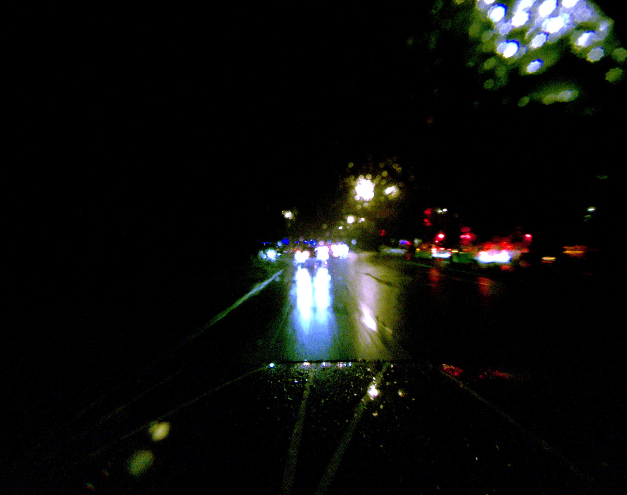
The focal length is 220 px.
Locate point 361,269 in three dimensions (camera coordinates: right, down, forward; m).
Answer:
(3.30, 1.36, 15.64)

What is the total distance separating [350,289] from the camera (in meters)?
8.50

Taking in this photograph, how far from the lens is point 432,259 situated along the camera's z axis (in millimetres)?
20768

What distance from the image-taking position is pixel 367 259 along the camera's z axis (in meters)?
25.2

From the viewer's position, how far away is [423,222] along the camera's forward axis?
126 feet

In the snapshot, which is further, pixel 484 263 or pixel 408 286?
pixel 484 263

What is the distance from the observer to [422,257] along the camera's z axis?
881 inches

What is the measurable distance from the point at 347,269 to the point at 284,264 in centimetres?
553

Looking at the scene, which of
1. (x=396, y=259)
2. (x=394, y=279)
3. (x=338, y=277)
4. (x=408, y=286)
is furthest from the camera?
(x=396, y=259)

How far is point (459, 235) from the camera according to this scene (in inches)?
1495

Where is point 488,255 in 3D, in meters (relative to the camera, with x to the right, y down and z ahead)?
(10.89, 0.36, 13.76)

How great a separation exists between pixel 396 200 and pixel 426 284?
71.2 ft

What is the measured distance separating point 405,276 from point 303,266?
900 cm

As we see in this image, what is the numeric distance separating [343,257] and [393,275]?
1940 cm

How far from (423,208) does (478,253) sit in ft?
85.9

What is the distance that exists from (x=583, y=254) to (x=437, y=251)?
36.3 ft

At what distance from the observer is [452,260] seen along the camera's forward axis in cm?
1692

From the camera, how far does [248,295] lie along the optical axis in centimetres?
729

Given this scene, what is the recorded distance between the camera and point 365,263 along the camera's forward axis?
2023 centimetres

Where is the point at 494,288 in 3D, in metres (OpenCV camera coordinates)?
(6.51, 1.39, 7.97)

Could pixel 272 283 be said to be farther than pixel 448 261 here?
No

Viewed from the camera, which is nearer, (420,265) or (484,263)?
(484,263)

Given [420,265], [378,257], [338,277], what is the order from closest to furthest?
[338,277]
[420,265]
[378,257]
